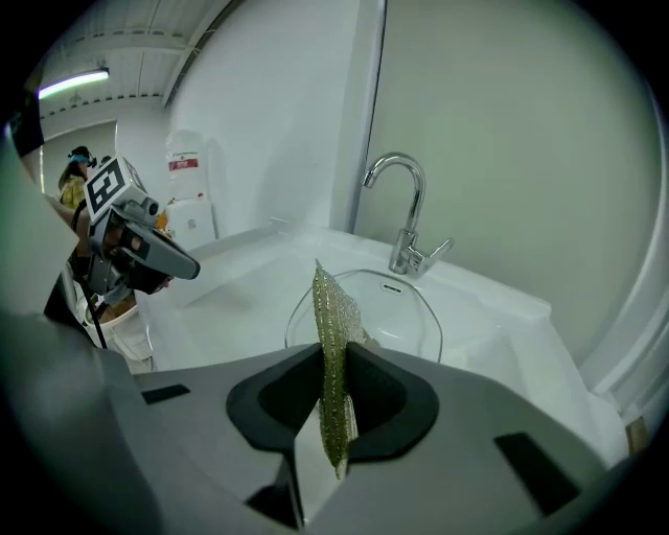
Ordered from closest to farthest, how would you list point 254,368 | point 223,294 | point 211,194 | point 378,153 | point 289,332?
point 254,368 → point 223,294 → point 289,332 → point 378,153 → point 211,194

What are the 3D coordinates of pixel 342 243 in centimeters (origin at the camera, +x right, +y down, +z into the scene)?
(2.1, -6.7, 48.7)

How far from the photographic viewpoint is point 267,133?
0.50 meters

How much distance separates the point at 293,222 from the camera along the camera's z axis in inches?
22.32

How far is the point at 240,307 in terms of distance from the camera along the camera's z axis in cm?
31.7

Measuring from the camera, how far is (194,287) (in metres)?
0.27

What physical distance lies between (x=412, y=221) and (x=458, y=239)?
271 mm

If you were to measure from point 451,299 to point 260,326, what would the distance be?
1.485 feet

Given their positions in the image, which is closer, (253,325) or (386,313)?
(253,325)

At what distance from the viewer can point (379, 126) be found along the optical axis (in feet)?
1.45

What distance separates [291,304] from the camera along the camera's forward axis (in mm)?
427

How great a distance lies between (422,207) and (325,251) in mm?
358

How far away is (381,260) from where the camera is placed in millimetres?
437

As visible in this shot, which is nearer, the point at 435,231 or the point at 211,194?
the point at 435,231

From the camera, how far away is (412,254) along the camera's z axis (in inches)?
12.98

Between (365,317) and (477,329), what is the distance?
0.28 meters

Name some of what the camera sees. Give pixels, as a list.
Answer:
- green mesh scrub cloth (335, 313)

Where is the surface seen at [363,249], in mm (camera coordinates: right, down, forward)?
(82, -49, 462)
